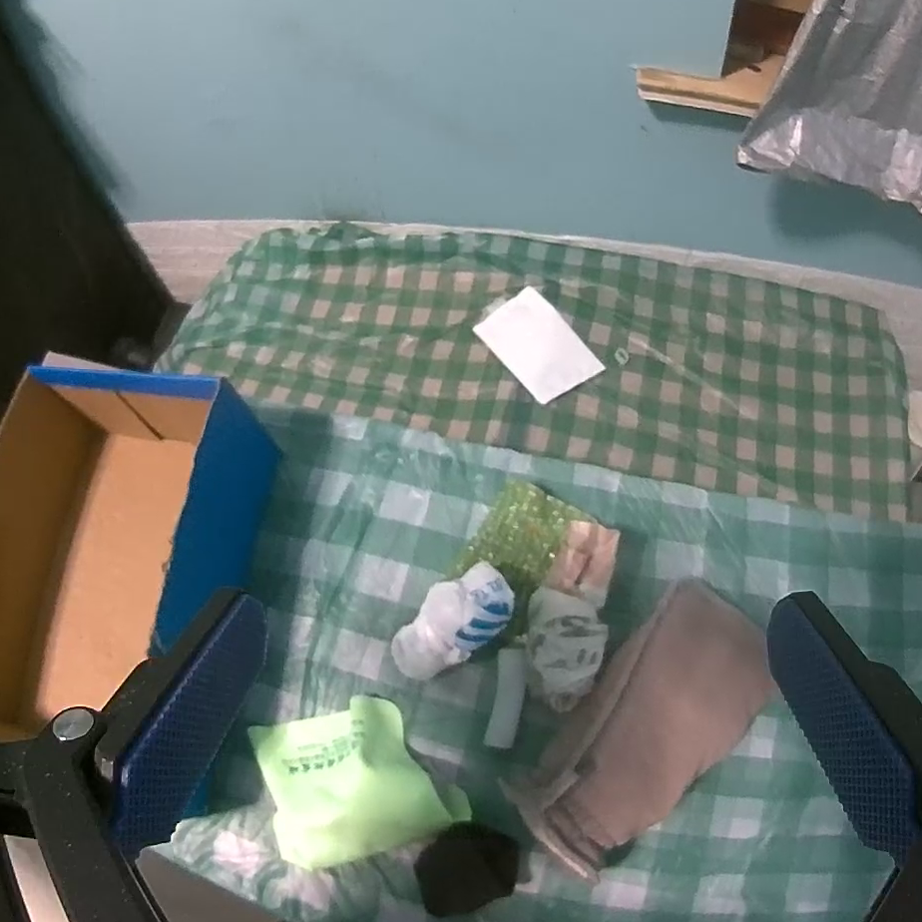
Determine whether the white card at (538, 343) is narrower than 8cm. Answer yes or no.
no
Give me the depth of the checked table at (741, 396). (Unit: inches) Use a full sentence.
The distance from the camera to the checked table at (741, 396) is 34in.
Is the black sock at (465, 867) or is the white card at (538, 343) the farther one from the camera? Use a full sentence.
Comparing the black sock at (465, 867) with the white card at (538, 343), the object at greater depth is the white card.
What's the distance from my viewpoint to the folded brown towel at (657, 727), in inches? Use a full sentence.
The estimated depth of the folded brown towel at (657, 727) from the camera is 13in.
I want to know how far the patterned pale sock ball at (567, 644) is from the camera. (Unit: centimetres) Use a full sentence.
The z-distance from the camera to the patterned pale sock ball at (567, 644) is 35cm.
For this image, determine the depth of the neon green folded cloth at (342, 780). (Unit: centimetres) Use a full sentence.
The camera sees the neon green folded cloth at (342, 780) at a depth of 33cm.
